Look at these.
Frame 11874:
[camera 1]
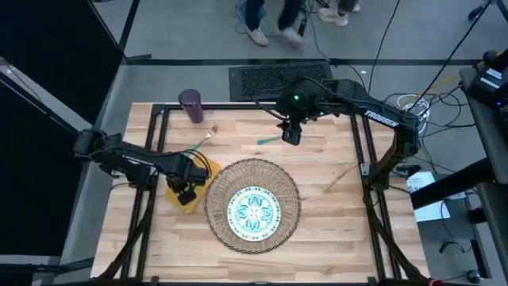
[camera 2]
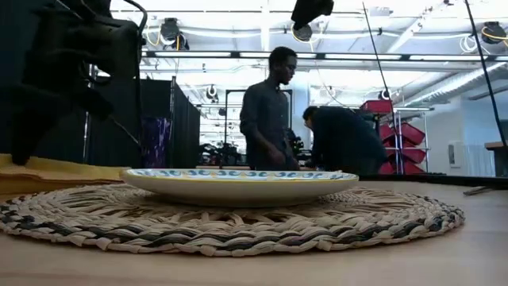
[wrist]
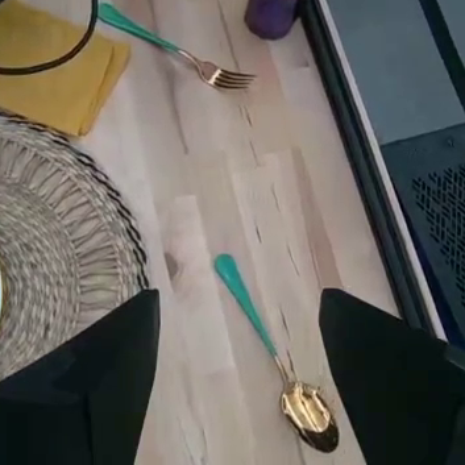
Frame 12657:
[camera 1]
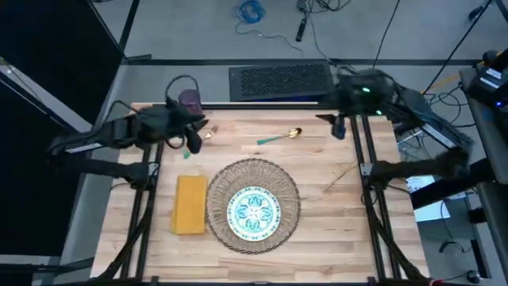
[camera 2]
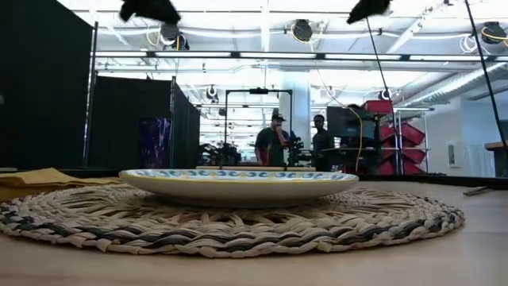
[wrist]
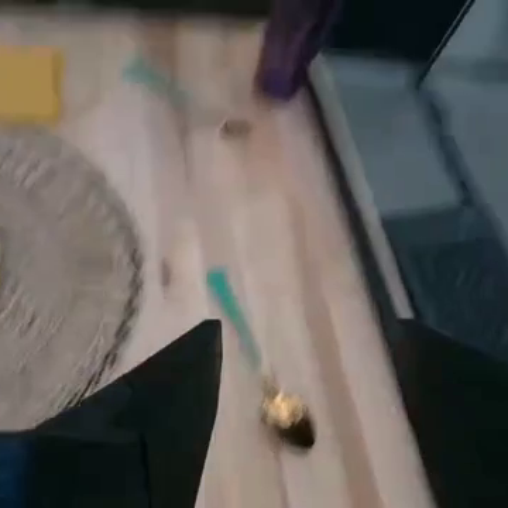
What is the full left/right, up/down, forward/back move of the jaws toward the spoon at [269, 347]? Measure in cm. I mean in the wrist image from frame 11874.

6.0 to the right, 19.8 down, 25.5 forward

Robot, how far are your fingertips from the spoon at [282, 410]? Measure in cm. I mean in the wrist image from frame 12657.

34.1

